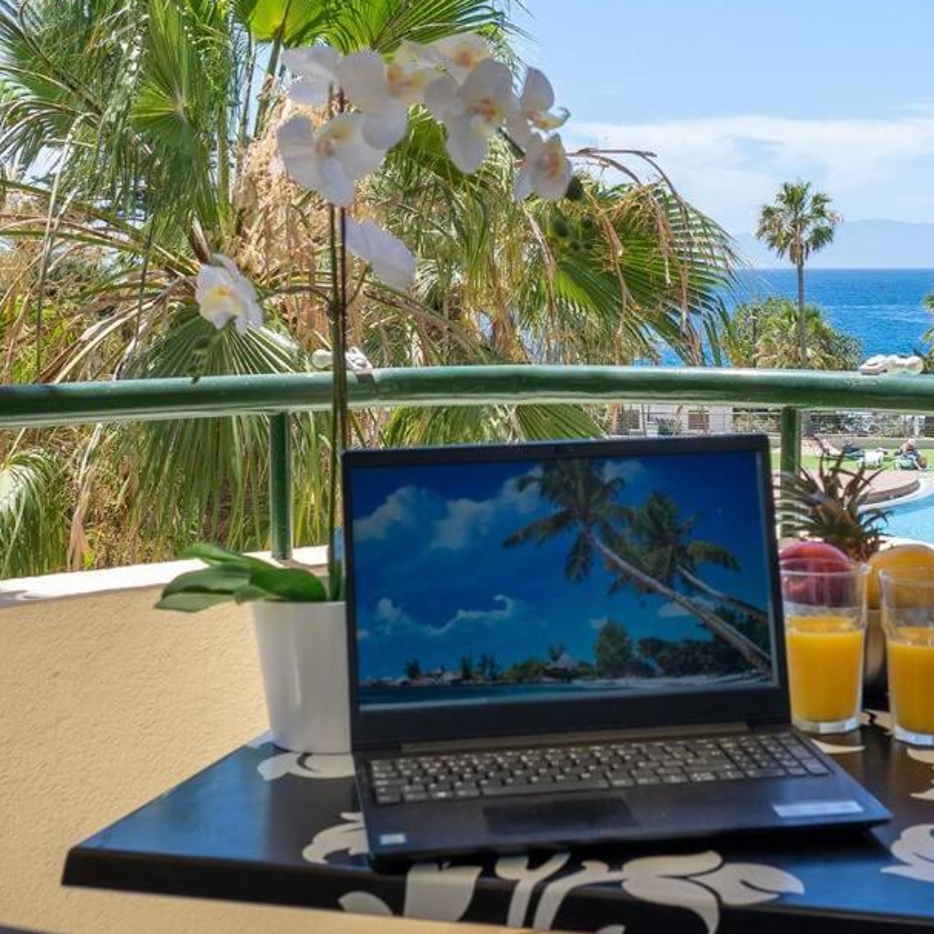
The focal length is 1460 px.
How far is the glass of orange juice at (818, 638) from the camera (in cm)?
112.1
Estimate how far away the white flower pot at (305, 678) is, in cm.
114.5
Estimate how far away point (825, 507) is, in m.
1.28
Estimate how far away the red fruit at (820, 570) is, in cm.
113.5
